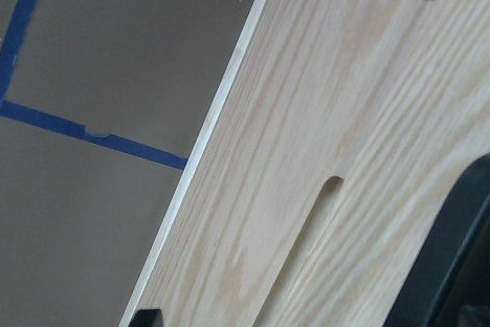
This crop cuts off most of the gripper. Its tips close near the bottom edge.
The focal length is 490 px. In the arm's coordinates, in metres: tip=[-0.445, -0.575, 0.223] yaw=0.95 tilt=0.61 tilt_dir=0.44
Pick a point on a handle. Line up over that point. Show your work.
Handle: at (459, 286)
Going straight down, the gripper lands at: (121, 125)
Offset right in the picture ≈ 0.032 m
Offset up in the picture ≈ 0.018 m, ignoring height (the point only appears below the landing spot because of the viewpoint)
Picture right, in the arm's axes = (cos(yaw), sin(yaw)) = (cos(0.95), sin(0.95)) = (0.582, 0.813)
Picture up, in the arm's axes = (-sin(yaw), cos(yaw)) = (-0.813, 0.582)
Move = offset right × picture right + offset up × picture up = 0.032 × (0.582, 0.813) + 0.018 × (-0.813, 0.582) = (0.004, 0.036) m
Goal = tip + move = (-0.445, -0.575) + (0.004, 0.036) = (-0.441, -0.539) m
Length of the move = √(0.004² + 0.036²) = 0.036 m
Already lined up (within 0.02 m)? 0.036 ≥ 0.02, so no
